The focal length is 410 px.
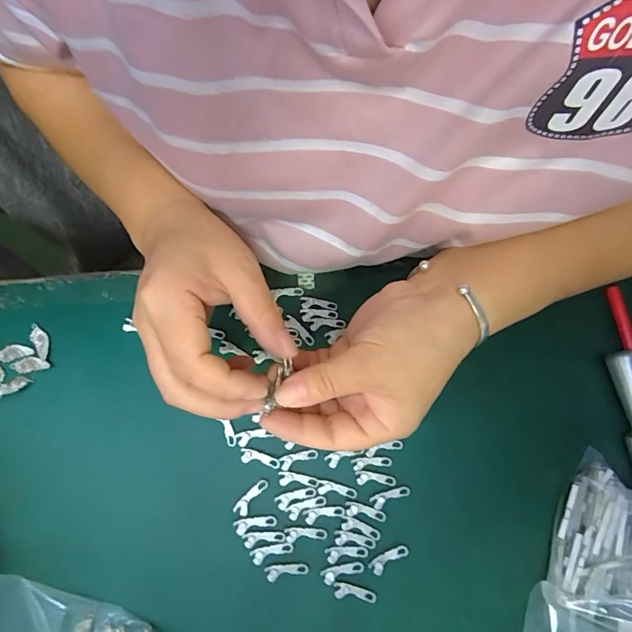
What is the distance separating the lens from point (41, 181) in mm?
528

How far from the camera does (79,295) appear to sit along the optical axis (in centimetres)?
30.9

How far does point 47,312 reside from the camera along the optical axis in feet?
1.00

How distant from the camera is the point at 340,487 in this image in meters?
0.29

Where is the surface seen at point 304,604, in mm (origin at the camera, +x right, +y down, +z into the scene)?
(-8, 193, 273)

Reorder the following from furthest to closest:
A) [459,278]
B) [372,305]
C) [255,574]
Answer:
[255,574]
[372,305]
[459,278]

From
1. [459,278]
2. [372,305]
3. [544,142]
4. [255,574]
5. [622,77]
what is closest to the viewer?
[622,77]

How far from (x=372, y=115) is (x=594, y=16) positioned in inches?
3.64

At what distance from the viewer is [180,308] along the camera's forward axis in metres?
0.19

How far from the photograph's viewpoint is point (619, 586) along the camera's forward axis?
10.96 inches

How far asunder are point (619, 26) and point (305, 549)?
313 millimetres

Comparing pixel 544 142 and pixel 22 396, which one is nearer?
pixel 544 142

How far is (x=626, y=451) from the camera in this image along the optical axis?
30.5 centimetres

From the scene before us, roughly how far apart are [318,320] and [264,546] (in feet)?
0.53

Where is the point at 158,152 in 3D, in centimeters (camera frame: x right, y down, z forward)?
(-9.2, -9.5, 23.4)

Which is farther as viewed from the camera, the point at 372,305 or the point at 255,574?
the point at 255,574

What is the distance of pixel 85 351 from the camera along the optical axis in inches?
11.70

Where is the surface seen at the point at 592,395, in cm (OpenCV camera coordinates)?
(21.3, 6.2, 32.1)

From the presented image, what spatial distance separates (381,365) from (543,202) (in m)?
0.12

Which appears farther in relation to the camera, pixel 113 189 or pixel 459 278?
pixel 113 189

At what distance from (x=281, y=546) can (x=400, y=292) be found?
0.19 metres

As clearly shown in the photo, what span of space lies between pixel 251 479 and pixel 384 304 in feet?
0.52

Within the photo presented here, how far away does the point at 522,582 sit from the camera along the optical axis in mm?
287
